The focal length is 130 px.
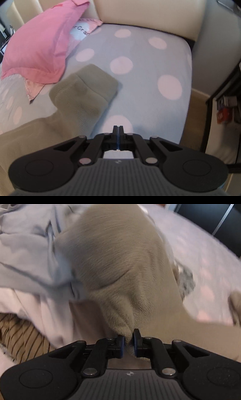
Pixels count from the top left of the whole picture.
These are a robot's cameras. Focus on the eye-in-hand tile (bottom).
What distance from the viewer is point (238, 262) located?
95.3cm

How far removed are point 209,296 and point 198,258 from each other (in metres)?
0.296

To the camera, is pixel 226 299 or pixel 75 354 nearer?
pixel 75 354

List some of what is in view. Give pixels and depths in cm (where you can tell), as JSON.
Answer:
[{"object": "tan fleece garment", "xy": [121, 267]}, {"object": "black wardrobe", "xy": [218, 207], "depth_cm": 129.5}]

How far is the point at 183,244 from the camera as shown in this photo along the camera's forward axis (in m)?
0.694

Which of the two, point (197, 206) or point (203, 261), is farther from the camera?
point (197, 206)

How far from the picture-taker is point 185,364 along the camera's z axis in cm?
6.8

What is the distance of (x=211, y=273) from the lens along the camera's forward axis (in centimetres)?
59.9

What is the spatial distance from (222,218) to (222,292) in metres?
1.920

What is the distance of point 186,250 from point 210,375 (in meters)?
0.768

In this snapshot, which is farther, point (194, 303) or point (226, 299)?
point (226, 299)

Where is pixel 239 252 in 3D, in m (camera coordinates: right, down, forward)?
(2.030, -0.866, 1.522)

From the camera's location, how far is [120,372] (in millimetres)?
62

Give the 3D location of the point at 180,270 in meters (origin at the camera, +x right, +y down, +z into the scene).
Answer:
(0.236, -0.128, 0.487)

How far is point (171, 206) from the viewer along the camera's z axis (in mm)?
1730

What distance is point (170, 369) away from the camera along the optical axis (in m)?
0.060

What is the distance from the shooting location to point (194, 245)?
744mm

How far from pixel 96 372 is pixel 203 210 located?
248.9 centimetres
